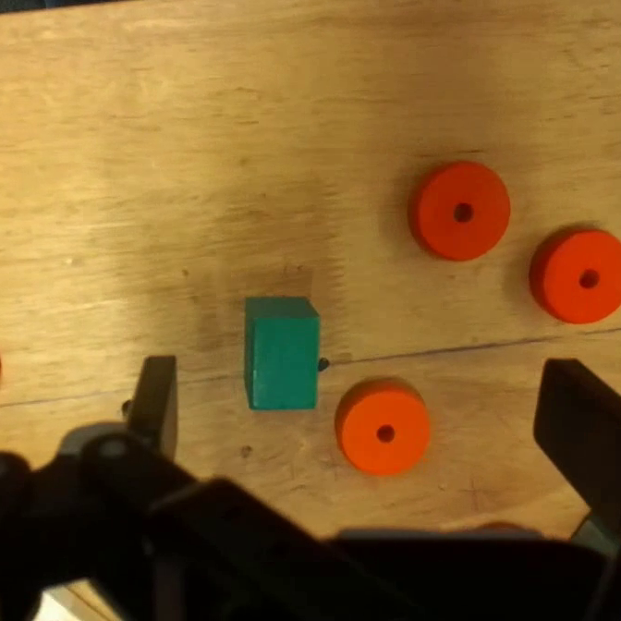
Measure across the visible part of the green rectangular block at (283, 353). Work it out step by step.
Physical size ≈ 2.5 cm
Edges: (245, 353), (318, 354)
Size in pixels = √((318 − 245)² + (354 − 353)²) = 73 px
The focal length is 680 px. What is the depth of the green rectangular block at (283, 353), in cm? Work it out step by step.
Distance = focal length × physical size / size in pixels = 680 × 2.5 / 73 = 23.3 cm
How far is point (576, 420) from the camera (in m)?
0.143
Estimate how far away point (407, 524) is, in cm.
28.7
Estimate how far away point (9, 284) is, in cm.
25.7
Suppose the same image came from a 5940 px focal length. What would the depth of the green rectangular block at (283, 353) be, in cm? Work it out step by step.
Distance = focal length × physical size / size in pixels = 5940 × 2.5 / 73 = 203.4 cm
